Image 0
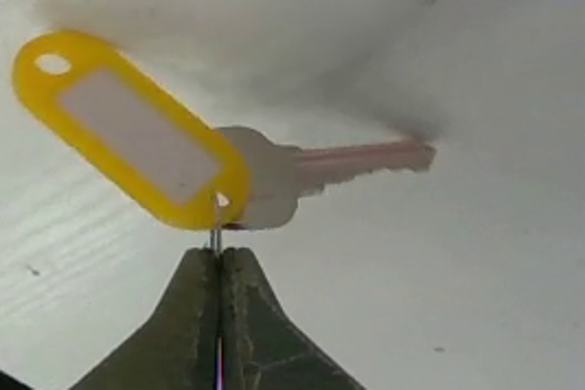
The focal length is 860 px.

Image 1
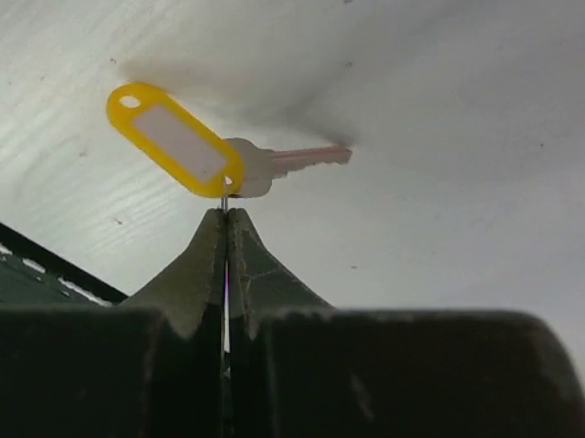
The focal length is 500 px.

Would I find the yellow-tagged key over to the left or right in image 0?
Left.

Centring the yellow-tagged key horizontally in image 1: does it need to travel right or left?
Right.

